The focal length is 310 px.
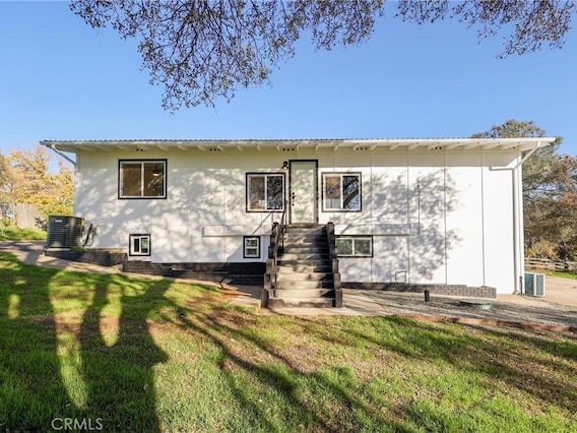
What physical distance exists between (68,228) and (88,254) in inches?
44.9

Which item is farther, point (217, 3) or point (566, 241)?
point (566, 241)

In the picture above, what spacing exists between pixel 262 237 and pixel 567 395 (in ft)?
26.1

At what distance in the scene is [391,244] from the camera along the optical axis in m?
9.92

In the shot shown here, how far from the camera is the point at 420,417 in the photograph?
8.60 ft

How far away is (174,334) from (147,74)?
4.39m

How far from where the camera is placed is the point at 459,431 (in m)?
2.44

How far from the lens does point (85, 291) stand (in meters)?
6.09

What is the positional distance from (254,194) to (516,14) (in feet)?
24.7

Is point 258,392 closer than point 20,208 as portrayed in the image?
Yes

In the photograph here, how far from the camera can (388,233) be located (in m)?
9.85

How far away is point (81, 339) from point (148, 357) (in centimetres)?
102

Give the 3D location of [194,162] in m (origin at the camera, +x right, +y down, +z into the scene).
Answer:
(-3.08, -1.78, 10.29)

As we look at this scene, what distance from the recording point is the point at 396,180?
1005 centimetres

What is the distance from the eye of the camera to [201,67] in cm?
560

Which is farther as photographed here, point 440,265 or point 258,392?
point 440,265

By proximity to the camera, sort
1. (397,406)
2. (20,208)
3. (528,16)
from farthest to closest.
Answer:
(20,208) > (528,16) > (397,406)

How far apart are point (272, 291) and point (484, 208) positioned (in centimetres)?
737

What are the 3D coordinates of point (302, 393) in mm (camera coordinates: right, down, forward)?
(131, 1680, 2960)

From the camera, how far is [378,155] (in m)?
10.1

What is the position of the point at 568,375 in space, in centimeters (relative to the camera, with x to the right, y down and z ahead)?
(320, 182, 355)

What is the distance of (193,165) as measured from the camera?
10.3 meters

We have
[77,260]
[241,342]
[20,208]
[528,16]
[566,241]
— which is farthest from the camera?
[566,241]
